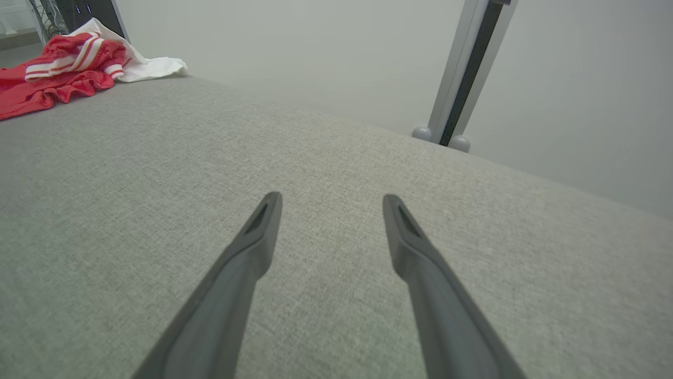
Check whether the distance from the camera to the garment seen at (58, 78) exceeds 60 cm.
no

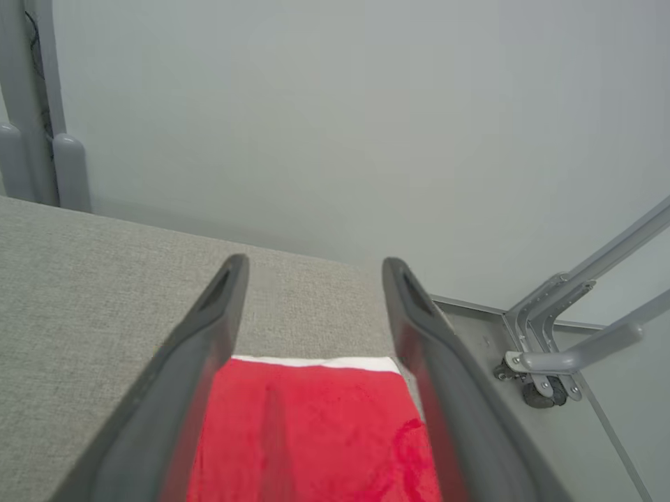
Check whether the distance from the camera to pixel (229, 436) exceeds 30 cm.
no

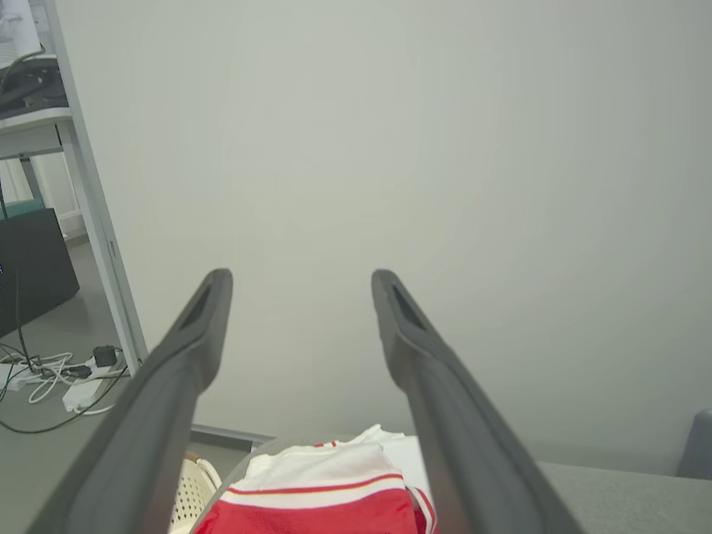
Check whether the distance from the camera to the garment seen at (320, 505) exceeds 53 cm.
no

